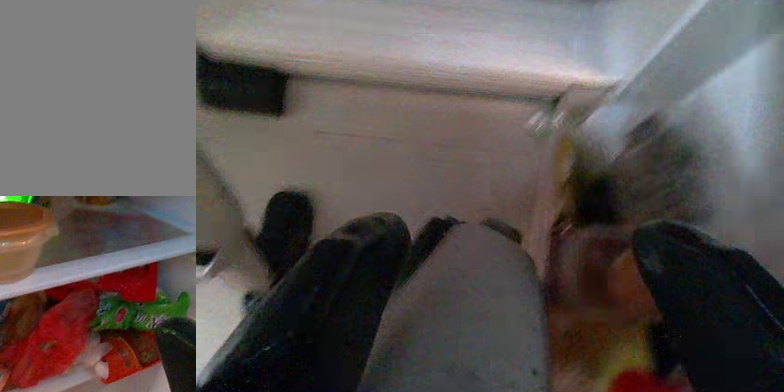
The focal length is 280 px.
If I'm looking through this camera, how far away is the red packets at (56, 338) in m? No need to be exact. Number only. 0.37
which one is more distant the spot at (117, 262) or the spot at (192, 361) spot at (117, 262)
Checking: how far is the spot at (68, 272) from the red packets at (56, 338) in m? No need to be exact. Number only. 0.11
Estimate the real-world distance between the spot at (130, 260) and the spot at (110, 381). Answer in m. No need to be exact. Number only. 0.19
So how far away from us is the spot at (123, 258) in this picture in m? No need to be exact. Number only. 0.35
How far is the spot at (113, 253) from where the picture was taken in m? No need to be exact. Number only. 0.36
